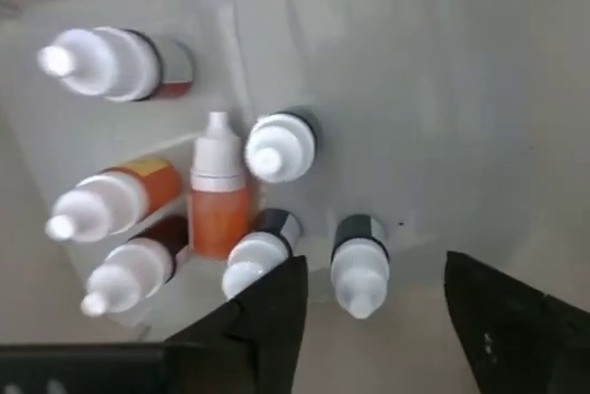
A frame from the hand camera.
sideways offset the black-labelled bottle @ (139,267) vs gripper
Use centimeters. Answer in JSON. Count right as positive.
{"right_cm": -7.0}
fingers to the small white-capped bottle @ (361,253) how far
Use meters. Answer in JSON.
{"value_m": 0.006}
